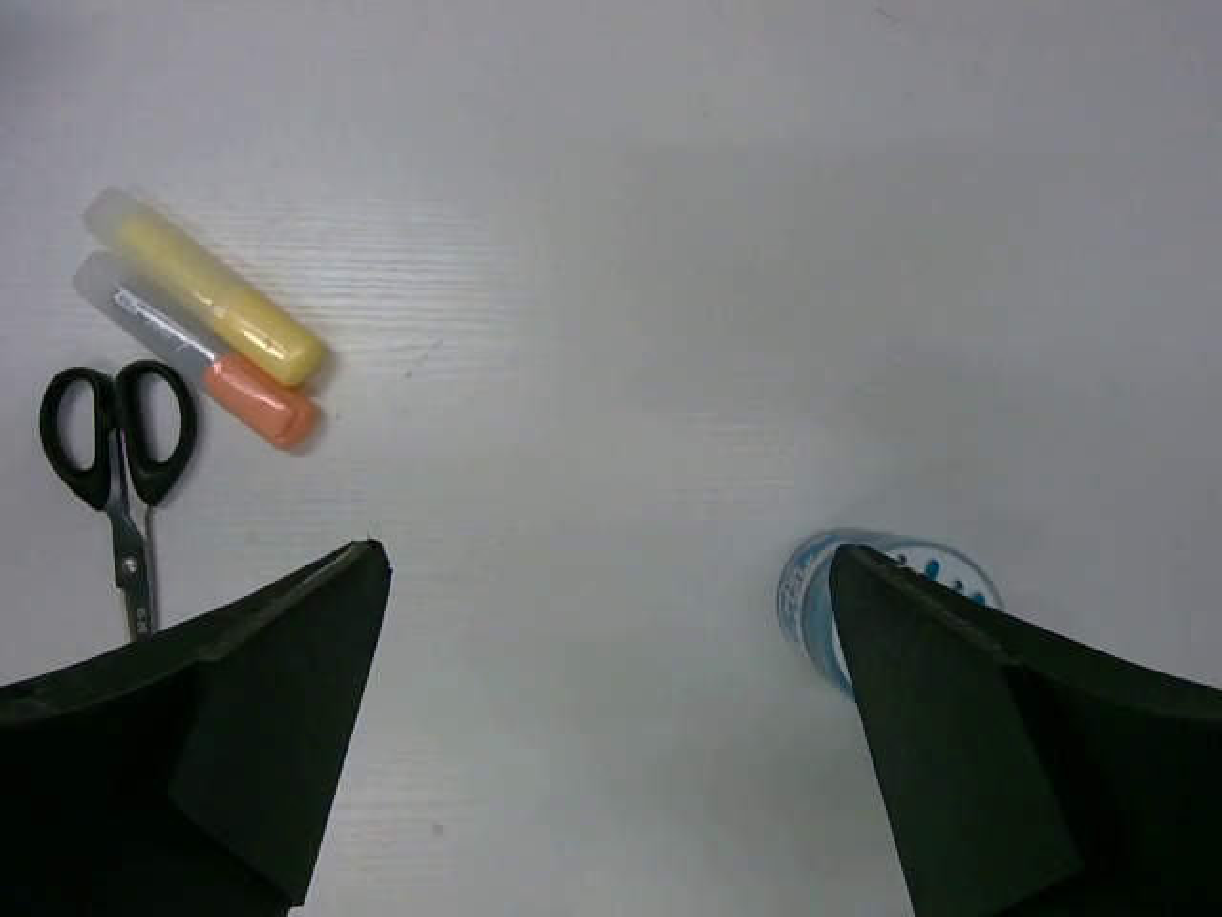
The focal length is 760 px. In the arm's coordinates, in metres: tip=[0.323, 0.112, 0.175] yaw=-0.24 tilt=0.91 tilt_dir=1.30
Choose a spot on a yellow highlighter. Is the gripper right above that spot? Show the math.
Yellow highlighter: at (125, 224)
Where the gripper would land: (597, 525)
Gap right in the picture ≈ -0.201 m
Gap up in the picture ≈ 0.130 m
Picture right, in the arm's axes = (cos(yaw), sin(yaw)) = (cos(-0.24), sin(-0.24)) = (0.971, -0.238)
Picture up, in the arm's axes = (-sin(yaw), cos(yaw)) = (0.238, 0.971)
Move = gap right × picture right + gap up × picture up = -0.201 × (0.971, -0.238) + 0.130 × (0.238, 0.971) = (-0.164, 0.174) m
Goal = tip + move = (0.323, 0.112) + (-0.164, 0.174) = (0.159, 0.286) m
Distance to move = √((-0.164)² + 0.174²) = 0.239 m
Lined up (within 0.02 m)? 0.239 ≥ 0.02, so no
